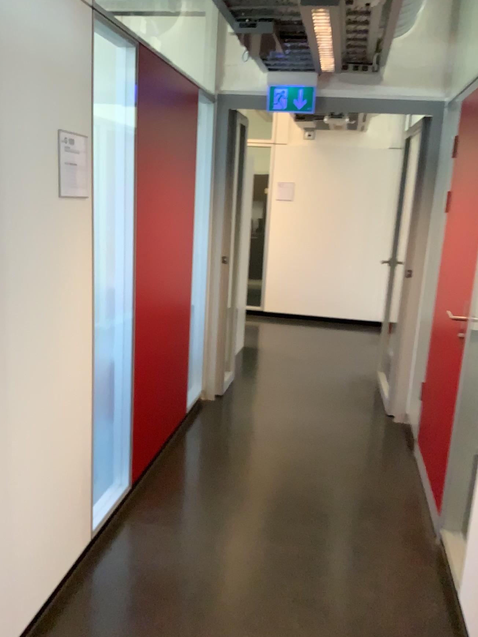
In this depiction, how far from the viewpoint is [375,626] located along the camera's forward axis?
2.15 m

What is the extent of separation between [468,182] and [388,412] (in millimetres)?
2021

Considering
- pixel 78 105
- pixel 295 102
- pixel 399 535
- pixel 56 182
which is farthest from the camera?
pixel 295 102

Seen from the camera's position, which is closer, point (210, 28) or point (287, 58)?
point (287, 58)

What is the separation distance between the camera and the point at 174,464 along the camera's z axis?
11.0 ft

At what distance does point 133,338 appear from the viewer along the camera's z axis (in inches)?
111

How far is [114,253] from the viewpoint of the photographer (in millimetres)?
2610

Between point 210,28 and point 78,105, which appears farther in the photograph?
point 210,28

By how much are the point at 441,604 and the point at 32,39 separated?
243cm

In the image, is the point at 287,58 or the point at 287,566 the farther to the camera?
the point at 287,58

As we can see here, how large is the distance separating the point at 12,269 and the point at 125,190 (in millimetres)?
1085

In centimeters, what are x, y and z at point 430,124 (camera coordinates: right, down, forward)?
(126, -128, 388)

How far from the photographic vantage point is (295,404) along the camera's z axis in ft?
14.4

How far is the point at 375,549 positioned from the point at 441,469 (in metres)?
0.58

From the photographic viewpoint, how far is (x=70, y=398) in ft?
7.08

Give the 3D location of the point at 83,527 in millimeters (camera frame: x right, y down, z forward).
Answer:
(-643, 870, 2436)

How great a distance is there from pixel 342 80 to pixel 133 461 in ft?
9.05

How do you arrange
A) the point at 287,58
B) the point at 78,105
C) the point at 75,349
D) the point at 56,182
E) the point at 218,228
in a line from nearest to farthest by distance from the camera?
the point at 56,182
the point at 78,105
the point at 75,349
the point at 287,58
the point at 218,228

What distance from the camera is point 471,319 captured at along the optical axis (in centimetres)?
258

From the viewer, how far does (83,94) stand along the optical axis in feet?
6.76

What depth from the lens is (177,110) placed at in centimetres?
317

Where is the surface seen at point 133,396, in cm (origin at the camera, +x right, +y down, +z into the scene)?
(-52, 38, 289)

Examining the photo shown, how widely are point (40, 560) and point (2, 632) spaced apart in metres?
0.25
